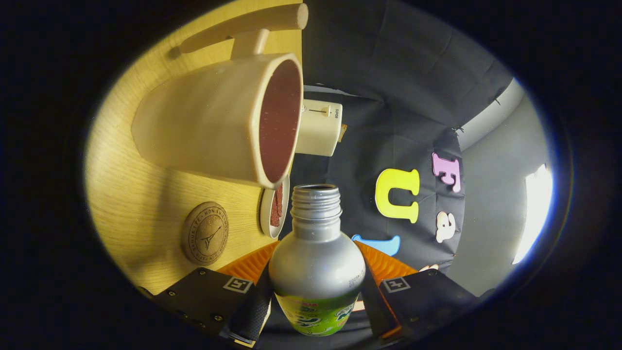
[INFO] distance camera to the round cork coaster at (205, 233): 13.4 centimetres
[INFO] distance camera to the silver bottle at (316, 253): 8.5 centimetres
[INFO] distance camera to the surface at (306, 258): 8.3 centimetres
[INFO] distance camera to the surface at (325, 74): 72.7 centimetres
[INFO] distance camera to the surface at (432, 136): 89.8 centimetres
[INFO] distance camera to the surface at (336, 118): 39.5 centimetres
